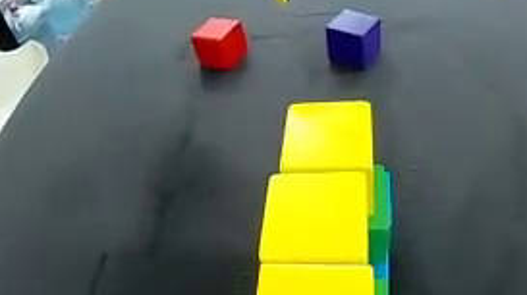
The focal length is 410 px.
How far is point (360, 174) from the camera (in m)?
0.125
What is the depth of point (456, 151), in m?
0.240
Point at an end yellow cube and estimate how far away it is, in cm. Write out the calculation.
Location: (329, 137)
Endpoints: (284, 134), (370, 140)
Apparent size = √((370 - 284)² + (140 - 134)²) = 86 px
Physical size ≈ 3.0 cm
Distance from the camera = focal length · physical size / apparent size = 410 · 3.0 / 86 = 14.3 cm
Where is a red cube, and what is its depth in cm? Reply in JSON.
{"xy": [219, 41], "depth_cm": 29.2}
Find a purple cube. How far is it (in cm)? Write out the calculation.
Location: (352, 31)
Endpoints: (327, 39), (379, 39)
Apparent size = 379 - 327 = 52 px
Physical size ≈ 3.8 cm
Distance from the camera = focal length · physical size / apparent size = 410 · 3.8 / 52 = 30.0 cm
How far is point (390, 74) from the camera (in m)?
0.291
